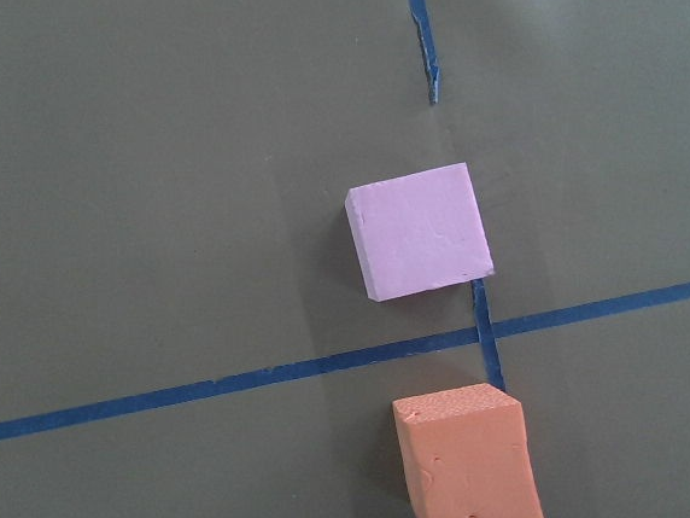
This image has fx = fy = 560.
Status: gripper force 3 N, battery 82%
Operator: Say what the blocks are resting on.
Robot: a grey surface
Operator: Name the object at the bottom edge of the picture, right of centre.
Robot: an orange block
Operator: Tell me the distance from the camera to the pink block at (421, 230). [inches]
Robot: approximately 11.2 in
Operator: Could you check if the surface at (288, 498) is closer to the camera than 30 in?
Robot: yes
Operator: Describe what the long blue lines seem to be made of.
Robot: They seem to be made of strips of adhesive tape.
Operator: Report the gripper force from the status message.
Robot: 3 N
